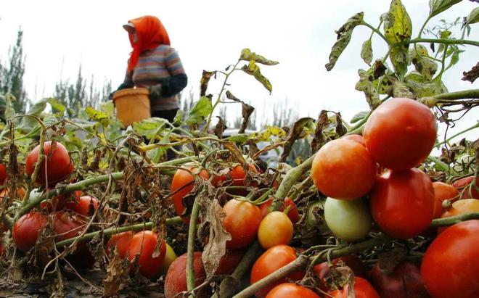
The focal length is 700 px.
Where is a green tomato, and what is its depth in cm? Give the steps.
Pixel: (348, 218)
Edges: (324, 206), (369, 229)
Apparent size = √((369 − 324)² + (229 − 206)²) = 51 px
Actual size ≈ 4.7 cm
Depth = focal length × actual size ÷ apparent size = 700 × 4.7 ÷ 51 = 64.5 cm
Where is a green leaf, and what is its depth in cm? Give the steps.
Pixel: (343, 38)
Edges: (326, 69), (358, 12)
Apparent size = √((358 − 326)² + (69 − 12)²) = 65 px
Actual size ≈ 7.3 cm
Depth = focal length × actual size ÷ apparent size = 700 × 7.3 ÷ 65 = 78.6 cm
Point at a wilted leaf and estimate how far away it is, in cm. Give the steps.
Pixel: (215, 238)
Edges: (211, 275), (217, 200)
Apparent size = √((217 − 211)² + (275 − 200)²) = 75 px
Actual size ≈ 7.4 cm
Depth = focal length × actual size ÷ apparent size = 700 × 7.4 ÷ 75 = 69.1 cm
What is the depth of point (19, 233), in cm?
92.8
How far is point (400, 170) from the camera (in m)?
0.644
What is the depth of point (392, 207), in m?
0.630
